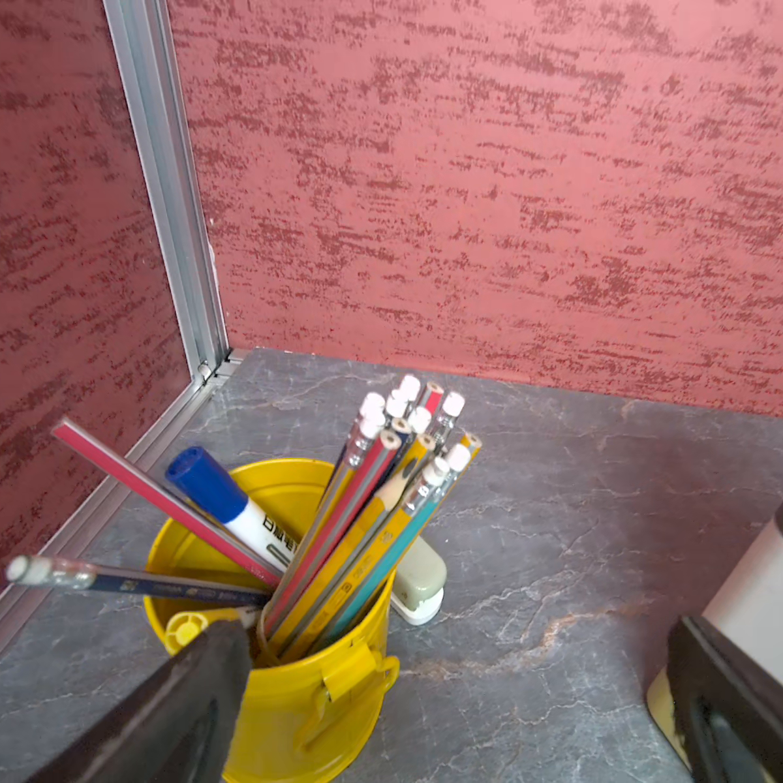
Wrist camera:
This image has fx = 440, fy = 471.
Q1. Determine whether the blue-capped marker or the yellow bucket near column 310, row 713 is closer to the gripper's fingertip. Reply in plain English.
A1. The yellow bucket is nearest.

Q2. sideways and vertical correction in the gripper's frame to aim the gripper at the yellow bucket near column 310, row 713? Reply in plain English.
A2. Go 5.3 cm left and 8.3 cm down.

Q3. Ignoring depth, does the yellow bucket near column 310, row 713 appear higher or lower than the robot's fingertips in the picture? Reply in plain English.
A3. In the picture, the yellow bucket near column 310, row 713 appears lower than the robot's fingertips.

